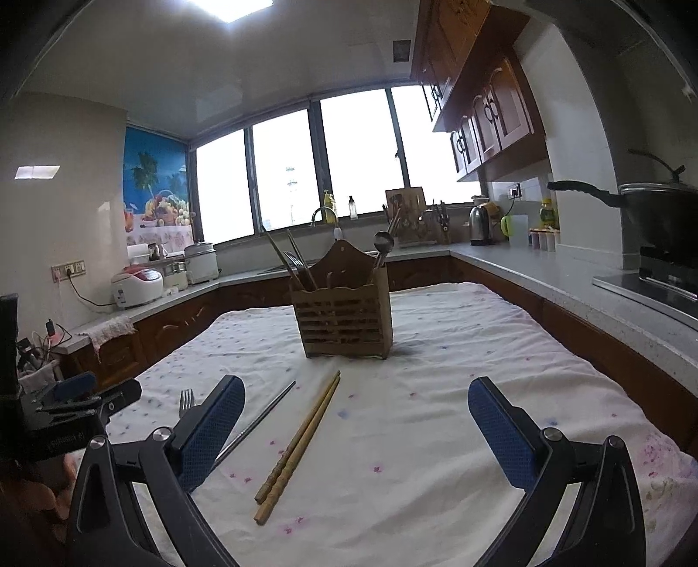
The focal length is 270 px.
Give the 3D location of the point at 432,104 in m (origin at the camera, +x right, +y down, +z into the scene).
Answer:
(0.573, -1.421, 1.523)

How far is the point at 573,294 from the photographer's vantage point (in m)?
0.363

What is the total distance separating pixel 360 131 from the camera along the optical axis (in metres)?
1.956

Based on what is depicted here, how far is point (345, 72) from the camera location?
61.34 inches

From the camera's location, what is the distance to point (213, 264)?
74.17 inches

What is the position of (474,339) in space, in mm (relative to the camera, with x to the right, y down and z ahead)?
(196, 66, 405)

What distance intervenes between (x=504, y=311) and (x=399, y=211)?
1356 mm

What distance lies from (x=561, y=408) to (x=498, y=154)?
1.272 meters

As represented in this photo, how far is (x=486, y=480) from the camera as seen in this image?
153mm

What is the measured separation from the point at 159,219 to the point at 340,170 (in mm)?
1614

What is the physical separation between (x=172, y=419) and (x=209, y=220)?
2492 millimetres

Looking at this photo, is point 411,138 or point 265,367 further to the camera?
point 411,138

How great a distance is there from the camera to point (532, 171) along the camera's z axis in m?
1.160

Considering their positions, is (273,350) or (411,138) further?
(411,138)

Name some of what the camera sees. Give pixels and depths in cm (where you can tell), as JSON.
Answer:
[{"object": "kettle", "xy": [480, 225], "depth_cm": 136.8}, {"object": "wok", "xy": [655, 214]}, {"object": "fork", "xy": [186, 400], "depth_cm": 31.5}, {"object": "wooden slatted utensil holder", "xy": [343, 316], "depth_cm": 41.2}]

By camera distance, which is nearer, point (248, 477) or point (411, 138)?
point (248, 477)

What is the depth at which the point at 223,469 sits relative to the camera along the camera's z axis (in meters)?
0.202

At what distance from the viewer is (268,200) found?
2183 millimetres
